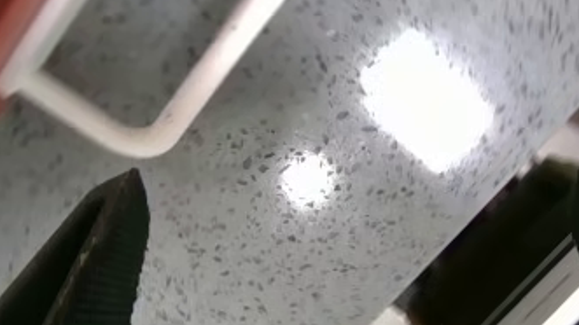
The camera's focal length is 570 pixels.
The white loop handle located at (170, 70): less than 0.13 m from camera? Answer: Nope
Estimate the depth separation of the surface at (571, 303) relative to the surface at (205, 46). Answer: 0.09 m
The surface at (324, 109) — depth? Answer: 0.23 m
If you stretched a string from the white loop handle located at (170, 70) straight to the surface at (324, 109), how long would it be? Answer: 0.06 m
Looking at this photo, what's the depth of the surface at (186, 235)? Answer: 0.24 m
Tell me the distance between the surface at (186, 235) and the surface at (513, 60). Answer: 0.16 m
Determine whether the surface at (350, 276) is located at a distance greater than 0.3 m from the camera. Answer: Nope
How far is the surface at (411, 184) from where the picture was taken? Answer: 0.25 m
